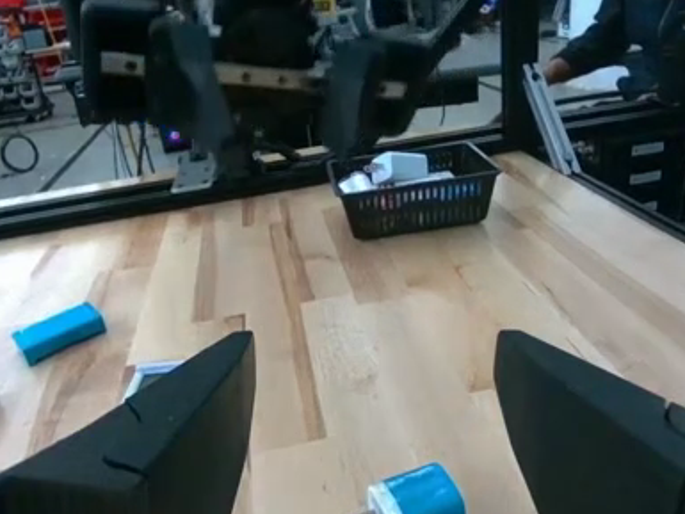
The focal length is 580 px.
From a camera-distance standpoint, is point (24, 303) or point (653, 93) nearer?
point (24, 303)

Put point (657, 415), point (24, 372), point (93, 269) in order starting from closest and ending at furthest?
point (657, 415), point (24, 372), point (93, 269)

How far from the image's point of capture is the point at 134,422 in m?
0.068

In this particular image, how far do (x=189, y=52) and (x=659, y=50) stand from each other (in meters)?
0.750

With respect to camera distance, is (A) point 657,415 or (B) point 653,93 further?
(B) point 653,93

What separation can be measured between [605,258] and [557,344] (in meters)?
0.132

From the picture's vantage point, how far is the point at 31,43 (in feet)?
12.771

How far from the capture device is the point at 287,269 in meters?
0.517

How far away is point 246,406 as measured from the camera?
9.5cm

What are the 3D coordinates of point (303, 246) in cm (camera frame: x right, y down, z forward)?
(-3.9, -1.0, 56.1)

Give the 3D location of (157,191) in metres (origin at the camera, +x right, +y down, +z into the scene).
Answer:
(-0.237, -0.084, 0.728)

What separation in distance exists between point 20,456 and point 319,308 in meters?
0.223

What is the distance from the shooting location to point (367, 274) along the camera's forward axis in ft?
1.615

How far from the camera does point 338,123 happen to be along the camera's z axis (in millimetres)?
293

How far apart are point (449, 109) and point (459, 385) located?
70.8cm

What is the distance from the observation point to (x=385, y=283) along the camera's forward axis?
47.6 centimetres

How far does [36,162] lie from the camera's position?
3.654 metres

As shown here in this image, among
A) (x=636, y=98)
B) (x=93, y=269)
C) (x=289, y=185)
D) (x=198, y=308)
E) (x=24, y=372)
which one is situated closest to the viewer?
(x=24, y=372)

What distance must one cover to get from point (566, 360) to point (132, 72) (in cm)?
27.1

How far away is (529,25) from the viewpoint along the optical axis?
0.679m

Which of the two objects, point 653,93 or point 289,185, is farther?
point 653,93

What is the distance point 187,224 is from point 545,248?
38.1 centimetres

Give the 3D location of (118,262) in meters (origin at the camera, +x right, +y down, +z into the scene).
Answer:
(-0.228, 0.005, 0.578)
